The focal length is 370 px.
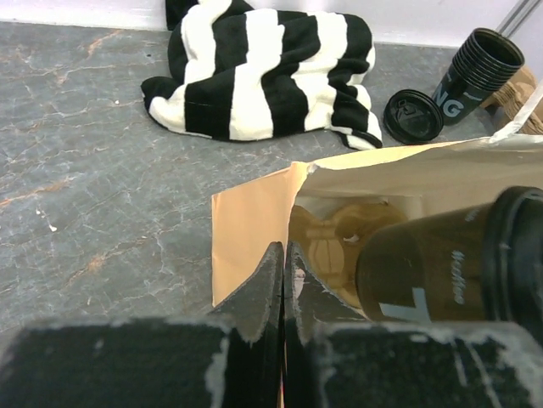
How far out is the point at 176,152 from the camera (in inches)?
17.90

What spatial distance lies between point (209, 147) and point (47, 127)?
0.18 metres

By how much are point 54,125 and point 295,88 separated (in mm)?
297

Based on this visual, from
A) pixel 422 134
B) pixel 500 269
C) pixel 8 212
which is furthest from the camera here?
pixel 422 134

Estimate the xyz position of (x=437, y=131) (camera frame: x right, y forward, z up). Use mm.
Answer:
(260, 561, 114)

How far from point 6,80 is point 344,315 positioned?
1.737ft

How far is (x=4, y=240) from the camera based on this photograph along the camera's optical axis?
35.4 centimetres

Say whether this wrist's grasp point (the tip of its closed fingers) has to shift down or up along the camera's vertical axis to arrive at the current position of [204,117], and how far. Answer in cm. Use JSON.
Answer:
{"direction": "up", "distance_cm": 12.4}

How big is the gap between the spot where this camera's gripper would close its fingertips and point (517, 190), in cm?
10.4

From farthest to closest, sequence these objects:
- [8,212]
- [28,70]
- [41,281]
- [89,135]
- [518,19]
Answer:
[518,19] > [28,70] > [89,135] > [8,212] > [41,281]

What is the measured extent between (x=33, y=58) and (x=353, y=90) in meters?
0.43

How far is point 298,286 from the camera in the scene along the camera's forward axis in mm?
97

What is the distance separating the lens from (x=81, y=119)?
448 mm

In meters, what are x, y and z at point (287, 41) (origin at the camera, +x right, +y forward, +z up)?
(0.023, 0.526, 0.233)

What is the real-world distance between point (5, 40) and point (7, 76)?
0.07 m

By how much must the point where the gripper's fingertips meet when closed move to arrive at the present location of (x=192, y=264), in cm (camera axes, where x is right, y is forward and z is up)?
(-8.7, 23.4, -4.4)

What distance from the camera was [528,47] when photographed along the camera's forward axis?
0.78 metres

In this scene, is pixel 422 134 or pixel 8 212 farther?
pixel 422 134

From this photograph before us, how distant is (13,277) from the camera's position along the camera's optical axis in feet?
1.11

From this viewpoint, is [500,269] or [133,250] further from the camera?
[133,250]

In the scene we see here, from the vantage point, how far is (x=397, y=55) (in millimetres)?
704

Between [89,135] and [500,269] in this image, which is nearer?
[500,269]

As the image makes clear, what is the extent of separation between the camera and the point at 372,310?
0.657ft

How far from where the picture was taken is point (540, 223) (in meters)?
0.14

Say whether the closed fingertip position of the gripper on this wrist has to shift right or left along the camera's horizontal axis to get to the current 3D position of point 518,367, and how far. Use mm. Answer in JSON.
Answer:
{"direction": "right", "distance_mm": 16}

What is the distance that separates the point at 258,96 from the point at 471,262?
1.232 ft

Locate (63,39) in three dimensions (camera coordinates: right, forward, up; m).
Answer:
(-0.284, 0.512, 0.224)
